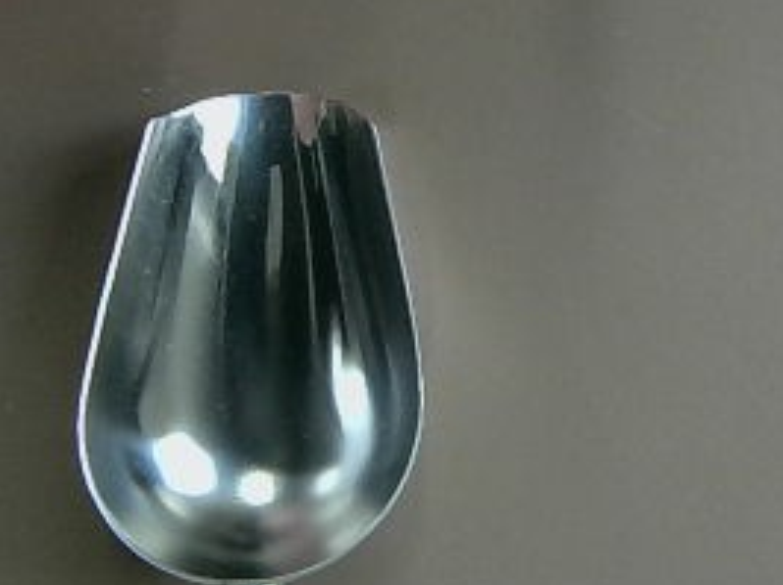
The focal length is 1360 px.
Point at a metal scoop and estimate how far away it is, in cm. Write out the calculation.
Location: (251, 371)
Endpoints: (89, 489), (398, 489)
Span in pixels = 398 − 89 = 309 px
True span ≈ 8.6 cm
Distance = focal length × true span ÷ span in pixels = 1360 × 8.6 ÷ 309 = 37.9 cm
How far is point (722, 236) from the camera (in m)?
0.435
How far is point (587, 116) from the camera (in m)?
0.436
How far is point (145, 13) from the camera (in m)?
0.433
